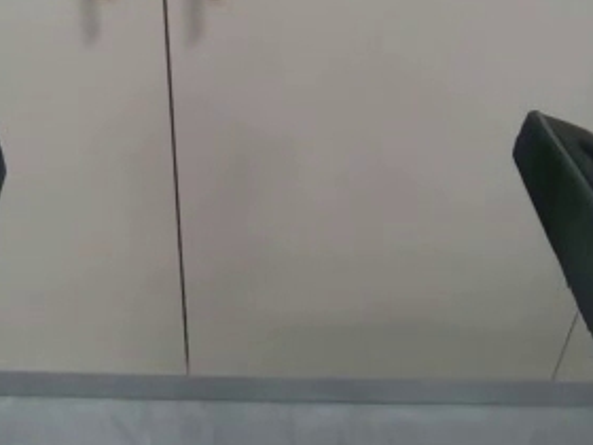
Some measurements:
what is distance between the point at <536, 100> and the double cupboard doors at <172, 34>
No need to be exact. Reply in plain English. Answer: The double cupboard doors at <172, 34> lie at a distance from the point at <536, 100> of about 0.29 m.
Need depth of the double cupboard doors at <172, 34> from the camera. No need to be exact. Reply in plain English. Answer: The distance between the camera and the double cupboard doors at <172, 34> comes out to 0.50 m.
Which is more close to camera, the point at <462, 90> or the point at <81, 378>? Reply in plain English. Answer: The nearer to the camera, of the point at <462, 90> and the point at <81, 378>, is the point at <462, 90>.
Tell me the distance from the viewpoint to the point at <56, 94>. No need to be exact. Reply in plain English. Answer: Along the camera's viewing axis, the point at <56, 94> is 0.52 m out.
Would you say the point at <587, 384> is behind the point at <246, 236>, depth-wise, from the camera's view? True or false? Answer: true
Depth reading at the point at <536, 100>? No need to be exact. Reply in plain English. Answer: In camera coordinates, the point at <536, 100> has a depth of 0.56 m.
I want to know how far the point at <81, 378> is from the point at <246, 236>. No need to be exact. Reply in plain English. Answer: The vector from the point at <81, 378> to the point at <246, 236> has a length of 0.32 m.
